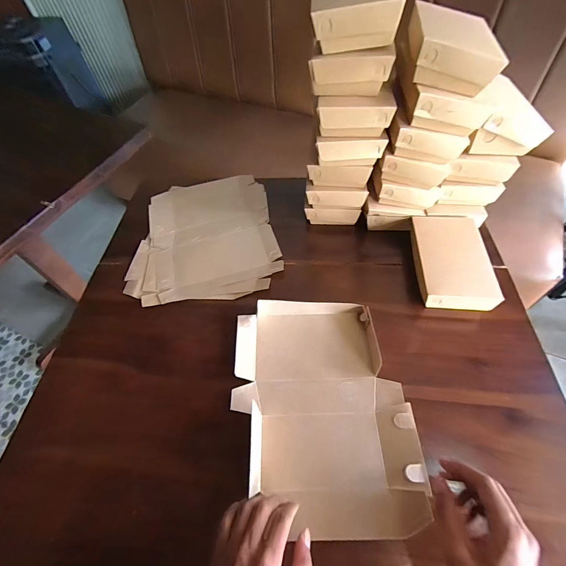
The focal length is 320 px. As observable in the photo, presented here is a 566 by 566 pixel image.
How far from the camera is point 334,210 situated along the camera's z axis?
635mm

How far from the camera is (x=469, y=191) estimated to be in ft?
1.92

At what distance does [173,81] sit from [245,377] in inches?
69.19

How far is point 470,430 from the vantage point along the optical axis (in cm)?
45.2

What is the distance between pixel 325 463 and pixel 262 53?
157.3cm

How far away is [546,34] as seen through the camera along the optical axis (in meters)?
0.98

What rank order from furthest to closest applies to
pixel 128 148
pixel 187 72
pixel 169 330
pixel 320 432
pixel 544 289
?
pixel 187 72
pixel 544 289
pixel 128 148
pixel 169 330
pixel 320 432

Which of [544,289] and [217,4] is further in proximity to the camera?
[217,4]

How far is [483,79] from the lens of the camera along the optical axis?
1.386ft

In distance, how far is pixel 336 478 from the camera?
413 millimetres

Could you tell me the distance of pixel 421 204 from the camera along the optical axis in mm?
602

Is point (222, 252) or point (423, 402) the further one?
point (222, 252)

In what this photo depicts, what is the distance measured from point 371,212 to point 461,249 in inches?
6.74

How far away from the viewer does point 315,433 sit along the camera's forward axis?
0.45 m

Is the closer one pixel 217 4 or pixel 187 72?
pixel 217 4

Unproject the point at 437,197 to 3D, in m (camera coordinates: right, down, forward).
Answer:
(0.287, -0.158, 0.594)

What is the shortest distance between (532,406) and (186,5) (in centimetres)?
185.8

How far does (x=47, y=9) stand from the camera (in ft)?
6.04

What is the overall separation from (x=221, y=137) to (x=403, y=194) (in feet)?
4.69

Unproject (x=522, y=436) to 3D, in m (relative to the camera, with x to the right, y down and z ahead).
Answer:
(0.326, 0.209, 0.436)

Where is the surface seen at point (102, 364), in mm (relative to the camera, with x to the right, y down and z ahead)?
(-291, 132, 517)

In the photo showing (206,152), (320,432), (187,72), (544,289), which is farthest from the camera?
(206,152)

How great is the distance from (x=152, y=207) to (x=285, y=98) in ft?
3.48
